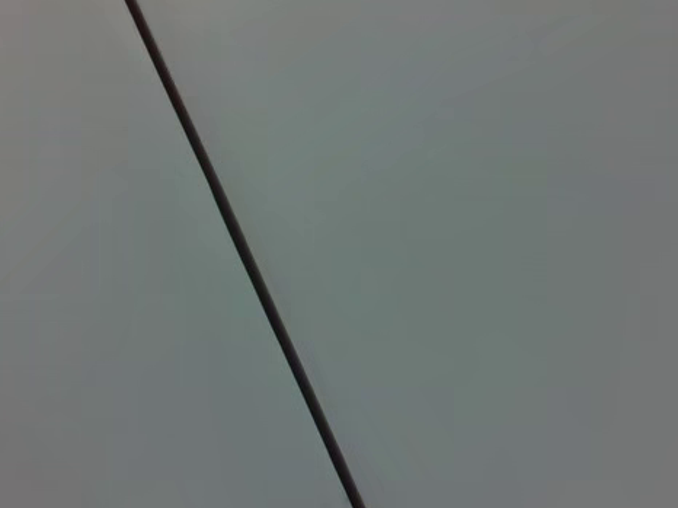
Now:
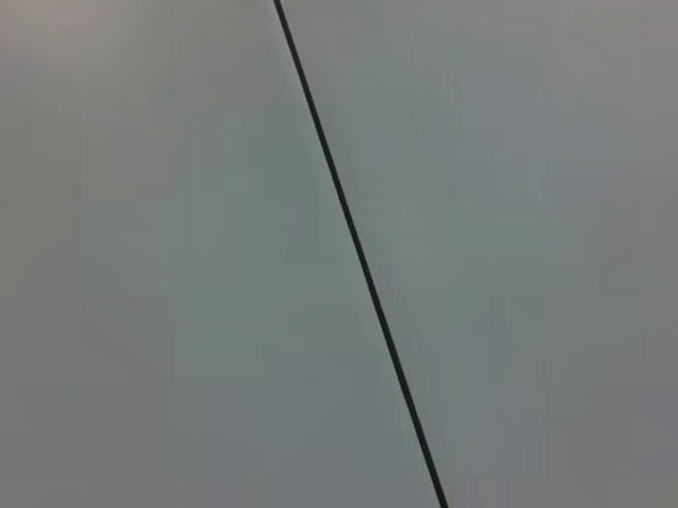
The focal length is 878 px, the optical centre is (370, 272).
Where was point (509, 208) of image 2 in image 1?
out of view
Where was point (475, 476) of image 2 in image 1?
[200, 18]
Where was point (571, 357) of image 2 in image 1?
out of view
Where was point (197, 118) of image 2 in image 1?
out of view
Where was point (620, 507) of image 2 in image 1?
[400, 40]
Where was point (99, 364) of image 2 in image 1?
out of view
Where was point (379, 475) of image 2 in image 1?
[57, 27]
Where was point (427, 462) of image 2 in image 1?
[129, 7]
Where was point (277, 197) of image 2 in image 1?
out of view
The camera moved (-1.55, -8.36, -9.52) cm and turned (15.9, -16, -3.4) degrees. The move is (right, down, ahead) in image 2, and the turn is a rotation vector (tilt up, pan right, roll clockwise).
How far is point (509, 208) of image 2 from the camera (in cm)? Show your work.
In image 1: out of view, so can't triangulate
Depth by eye ≈ 39.6 cm
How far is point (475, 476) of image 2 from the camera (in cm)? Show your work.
In image 1: (200, 18)
Lens distortion: small
Without the rotation = (200, 18) rotated by (-15.9, 16, 3.4) degrees = (458, 269)
Disparity in y = 269 − 476 = -207 px
Pixels from centre = 269 − 272 = -3 px
Depth = (focal length × move down − pixels from centre × move ahead) ÷ disparity = (878 × (-8.36) − (-3) × (-9.52)) ÷ (-207) = (-7340.08 − 28.56) ÷ (-207) = -7368.64 ÷ (-207) = 35.6 cm
